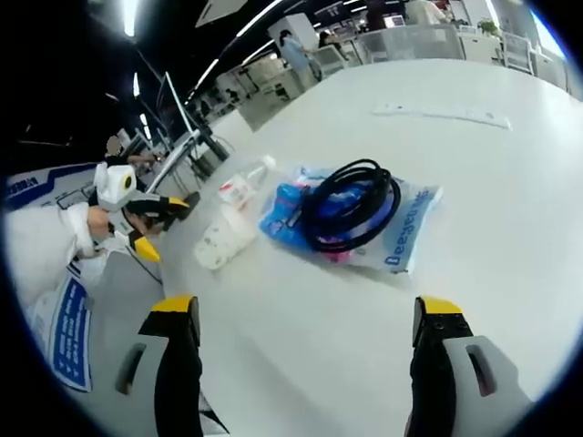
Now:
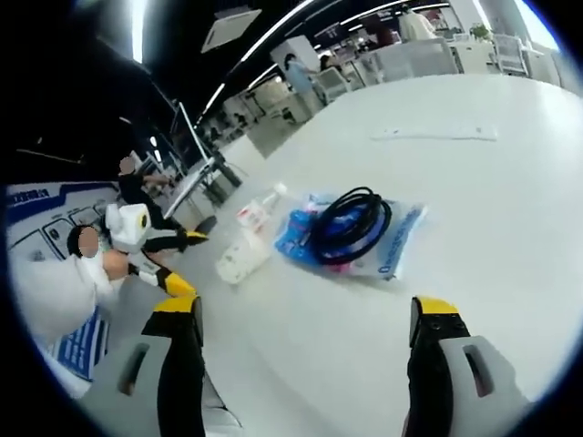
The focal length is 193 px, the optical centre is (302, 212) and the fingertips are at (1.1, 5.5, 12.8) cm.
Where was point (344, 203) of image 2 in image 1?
[343, 177]
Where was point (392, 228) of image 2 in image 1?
[401, 211]
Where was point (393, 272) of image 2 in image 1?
[404, 266]
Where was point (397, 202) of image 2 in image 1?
[405, 181]
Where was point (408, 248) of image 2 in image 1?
[421, 235]
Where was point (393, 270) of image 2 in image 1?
[404, 264]
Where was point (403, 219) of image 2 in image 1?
[412, 201]
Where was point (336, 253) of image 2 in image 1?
[333, 239]
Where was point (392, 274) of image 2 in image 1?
[403, 268]
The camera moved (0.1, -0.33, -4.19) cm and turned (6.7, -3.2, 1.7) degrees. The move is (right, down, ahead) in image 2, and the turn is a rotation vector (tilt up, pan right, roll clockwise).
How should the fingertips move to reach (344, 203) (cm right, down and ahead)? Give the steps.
Same point in image 1: (343, 177)
Lens distortion: small
Without the rotation = (343, 177) rotated by (-6.7, 3.2, -1.7) degrees = (353, 198)
Shift in x = 353 - 344 = 9 px, too small to triangulate
Depth ≈ 25.8 cm
Right of the camera ≈ 5.8 cm
Down from the camera ≈ -1.3 cm
From the fingertips = (right, down, depth) - fingertips = (5.8, -1.3, 25.8) - (1.1, 5.5, 12.8) = (4.7, -6.8, 13.0) cm
Between the fingers? no
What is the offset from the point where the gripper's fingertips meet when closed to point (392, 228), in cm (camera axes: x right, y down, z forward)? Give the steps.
Same point in image 1: (401, 211)
Lens distortion: small
Without the rotation = (401, 211) rotated by (-6.7, 3.2, -1.7) degrees = (416, 231)
Shift in x = 416 - 392 = 24 px
Pixels from centre = 416 - 302 = 114 px
Depth = (focal length × move right - pixels from centre × move ahead) / shift = (193 × 0.1 - 114 × (-4.19)) / 24 = (19.3 - (-477.66)) / 24 = 496.96 / 24 = 20.7 cm
Right of the camera ≈ 10.4 cm
Down from the camera ≈ 1.9 cm
From the fingertips = (right, down, depth) - fingertips = (10.4, 1.9, 20.7) - (1.1, 5.5, 12.8) = (9.3, -3.6, 7.9) cm
Between the fingers? no
